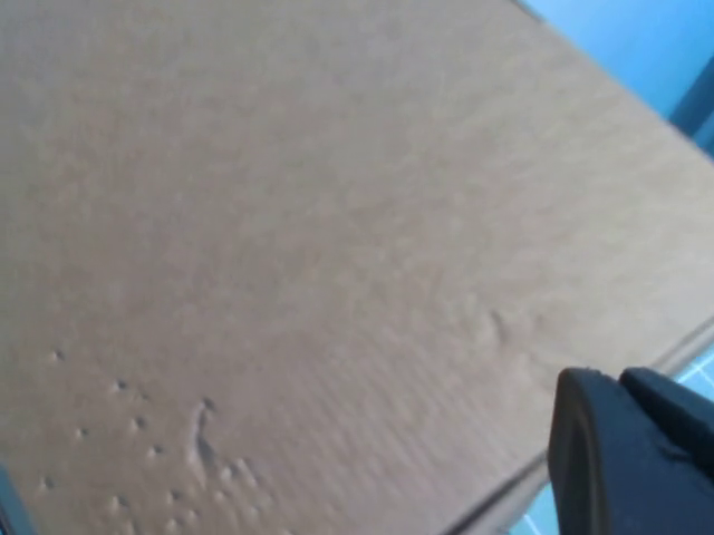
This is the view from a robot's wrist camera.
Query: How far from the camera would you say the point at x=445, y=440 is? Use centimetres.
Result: 17.7
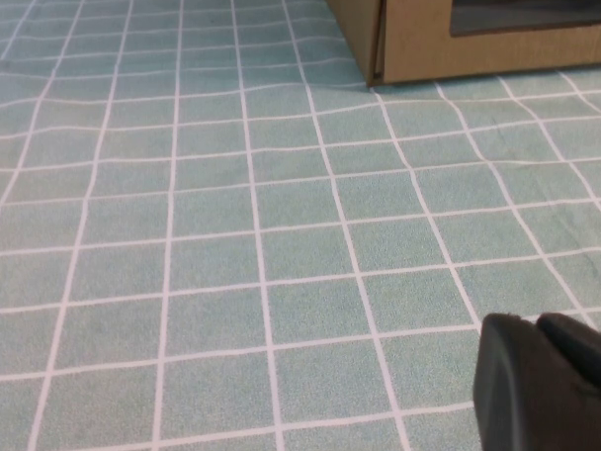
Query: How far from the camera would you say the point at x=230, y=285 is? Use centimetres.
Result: 28.7
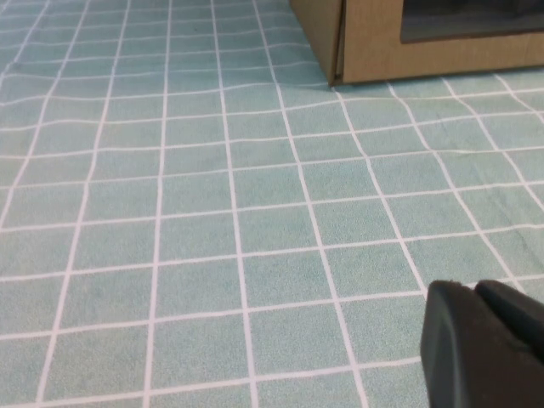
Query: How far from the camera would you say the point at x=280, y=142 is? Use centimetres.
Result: 36.9
